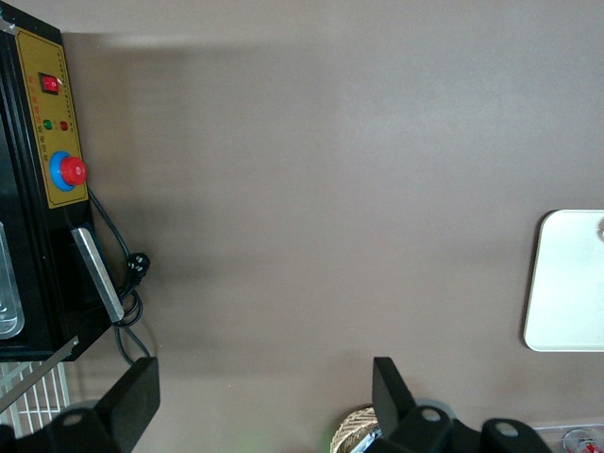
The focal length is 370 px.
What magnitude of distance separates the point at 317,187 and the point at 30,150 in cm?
38.5

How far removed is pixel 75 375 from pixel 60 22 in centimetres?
58.8

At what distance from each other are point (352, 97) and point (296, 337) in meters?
0.412

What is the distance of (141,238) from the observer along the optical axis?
1.983 feet

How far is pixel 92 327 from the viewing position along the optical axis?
0.560 metres

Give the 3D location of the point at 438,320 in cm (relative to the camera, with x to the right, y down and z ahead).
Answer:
(23.6, 15.7, 64.4)

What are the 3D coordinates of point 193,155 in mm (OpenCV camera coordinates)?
(-174, -120, 574)

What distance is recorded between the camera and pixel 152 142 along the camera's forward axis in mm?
569

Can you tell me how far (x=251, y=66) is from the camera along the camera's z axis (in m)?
0.547

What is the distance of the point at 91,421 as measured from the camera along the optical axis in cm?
9.1

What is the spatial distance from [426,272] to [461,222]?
0.331 ft

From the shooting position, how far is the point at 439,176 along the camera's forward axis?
0.583 m

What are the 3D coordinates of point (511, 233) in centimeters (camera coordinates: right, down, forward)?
(34.3, 0.3, 60.5)

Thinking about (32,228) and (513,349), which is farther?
(513,349)

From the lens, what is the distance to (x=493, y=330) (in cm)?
64.9

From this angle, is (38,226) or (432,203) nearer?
(38,226)

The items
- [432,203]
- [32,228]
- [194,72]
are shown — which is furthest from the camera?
[432,203]

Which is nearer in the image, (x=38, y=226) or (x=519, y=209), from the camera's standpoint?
(x=38, y=226)

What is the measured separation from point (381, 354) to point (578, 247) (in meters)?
0.377

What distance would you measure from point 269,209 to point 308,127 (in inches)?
5.63

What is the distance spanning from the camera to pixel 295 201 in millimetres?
592

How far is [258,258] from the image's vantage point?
2.011ft

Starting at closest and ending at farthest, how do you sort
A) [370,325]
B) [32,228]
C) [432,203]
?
[32,228], [432,203], [370,325]
